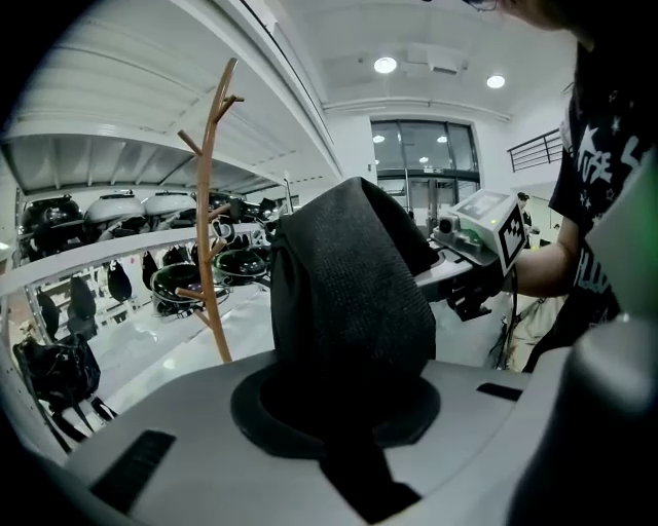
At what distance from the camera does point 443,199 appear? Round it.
424 cm

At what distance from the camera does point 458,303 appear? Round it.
16 cm

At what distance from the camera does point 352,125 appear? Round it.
387 cm

